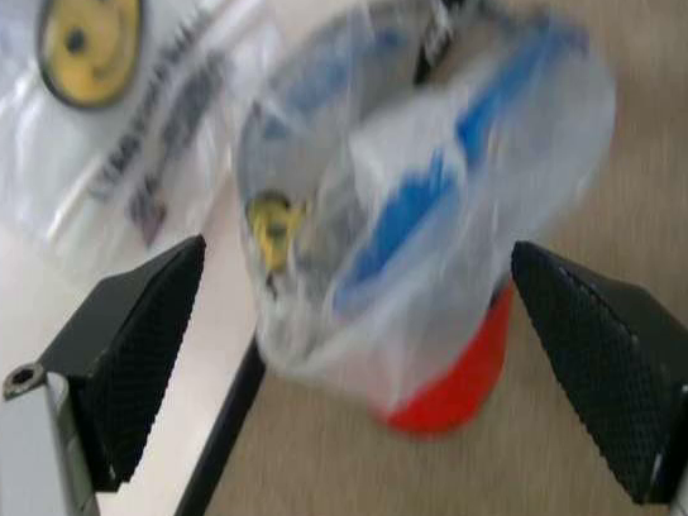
### Could you estimate how far the point at (251, 464) is from the camera, in m? Roughly is fine.
around 0.60 meters

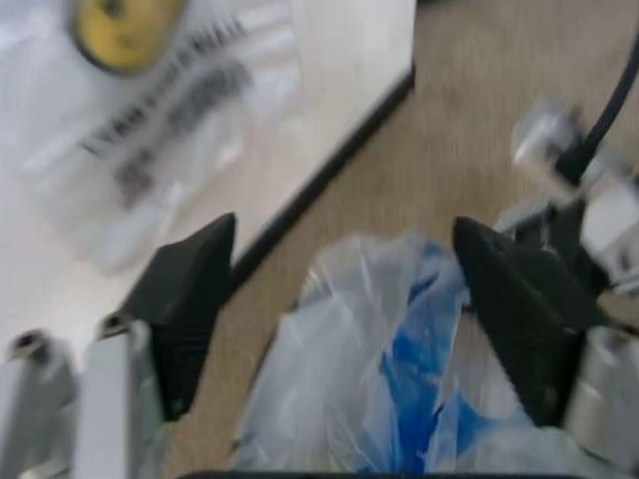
### Could you estimate how far the point at (428, 222) is from the camera, in m? Roughly is fine.
around 0.68 meters

